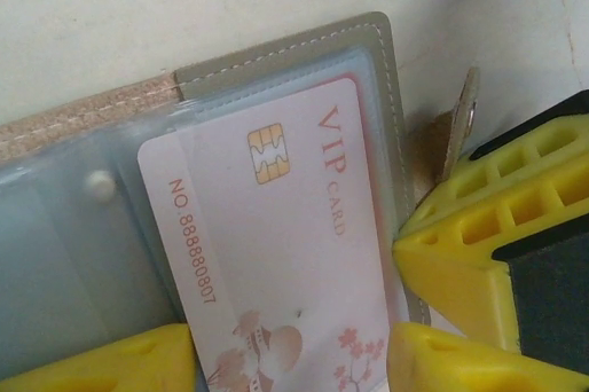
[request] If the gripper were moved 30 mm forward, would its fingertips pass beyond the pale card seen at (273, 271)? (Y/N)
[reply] Y
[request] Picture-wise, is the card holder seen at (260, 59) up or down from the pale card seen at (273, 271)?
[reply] up
